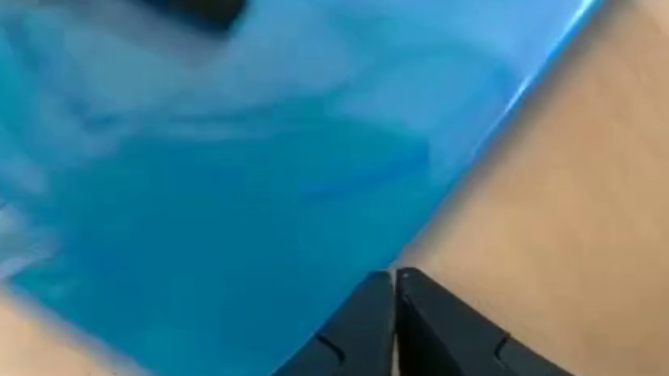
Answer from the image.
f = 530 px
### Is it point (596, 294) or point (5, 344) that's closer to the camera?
point (596, 294)

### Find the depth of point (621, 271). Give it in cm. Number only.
10.2

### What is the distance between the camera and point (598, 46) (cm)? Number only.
11.8

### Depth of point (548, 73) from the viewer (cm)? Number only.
12.0

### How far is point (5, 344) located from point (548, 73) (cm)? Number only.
18.4

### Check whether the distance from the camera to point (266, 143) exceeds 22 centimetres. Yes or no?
No

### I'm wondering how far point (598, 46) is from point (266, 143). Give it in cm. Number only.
8.1

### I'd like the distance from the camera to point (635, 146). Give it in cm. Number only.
10.8

